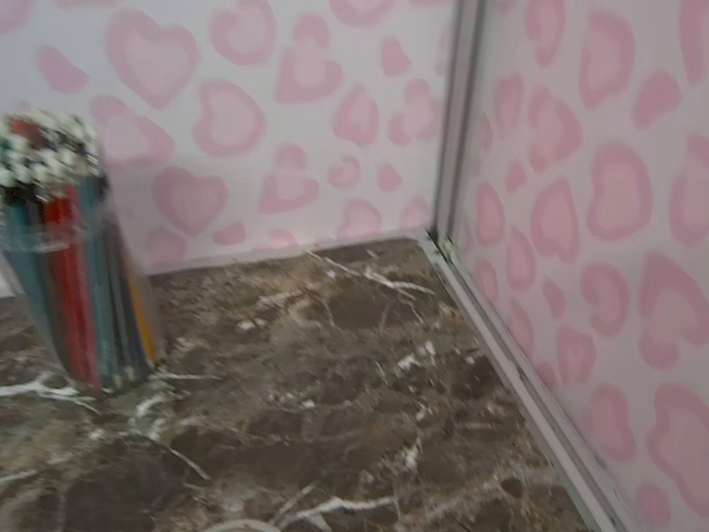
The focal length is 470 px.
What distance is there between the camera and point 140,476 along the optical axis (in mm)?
345

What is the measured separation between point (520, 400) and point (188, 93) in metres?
0.41

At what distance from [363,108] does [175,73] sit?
7.19 inches

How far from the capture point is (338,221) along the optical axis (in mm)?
590

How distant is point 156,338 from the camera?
416 mm

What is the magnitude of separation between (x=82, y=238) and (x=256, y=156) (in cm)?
22.5

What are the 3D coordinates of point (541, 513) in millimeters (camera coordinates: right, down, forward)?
(135, 166, 314)

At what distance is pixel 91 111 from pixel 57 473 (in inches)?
11.57

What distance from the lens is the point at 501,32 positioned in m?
0.47

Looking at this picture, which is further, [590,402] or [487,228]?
[487,228]

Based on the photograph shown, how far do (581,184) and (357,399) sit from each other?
0.25m

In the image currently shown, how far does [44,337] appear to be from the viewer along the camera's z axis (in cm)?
37.7

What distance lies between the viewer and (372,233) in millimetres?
610

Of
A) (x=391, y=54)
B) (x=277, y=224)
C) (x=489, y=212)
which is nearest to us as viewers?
(x=391, y=54)

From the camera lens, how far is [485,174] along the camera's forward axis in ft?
1.76

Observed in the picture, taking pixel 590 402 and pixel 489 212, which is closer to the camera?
pixel 590 402

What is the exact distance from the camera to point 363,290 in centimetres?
50.2

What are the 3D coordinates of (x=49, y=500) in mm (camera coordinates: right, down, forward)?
(-206, 151, 334)

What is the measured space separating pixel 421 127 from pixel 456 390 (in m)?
0.29

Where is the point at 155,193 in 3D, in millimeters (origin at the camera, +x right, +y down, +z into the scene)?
(-201, -67, 520)

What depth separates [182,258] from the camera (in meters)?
0.56

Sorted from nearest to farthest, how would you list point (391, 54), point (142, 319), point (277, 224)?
point (142, 319), point (391, 54), point (277, 224)

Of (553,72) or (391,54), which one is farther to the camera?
(391,54)
